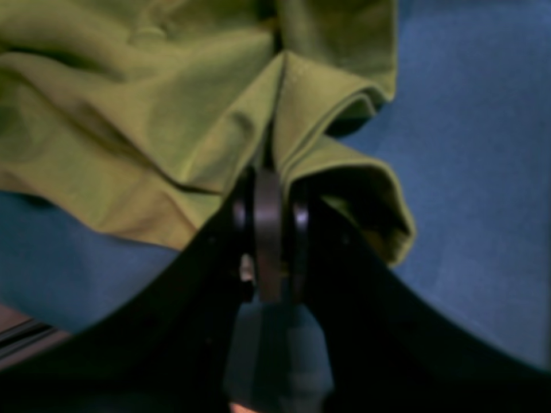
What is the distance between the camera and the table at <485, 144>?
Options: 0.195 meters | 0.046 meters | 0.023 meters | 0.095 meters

0.095 meters

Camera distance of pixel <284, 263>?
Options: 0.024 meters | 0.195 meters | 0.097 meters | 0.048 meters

0.097 meters

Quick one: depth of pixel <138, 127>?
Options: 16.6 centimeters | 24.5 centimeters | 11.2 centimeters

11.2 centimeters

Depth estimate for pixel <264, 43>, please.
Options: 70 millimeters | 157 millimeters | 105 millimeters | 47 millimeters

105 millimeters

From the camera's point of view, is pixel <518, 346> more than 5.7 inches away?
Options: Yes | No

No

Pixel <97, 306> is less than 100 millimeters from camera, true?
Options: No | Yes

No

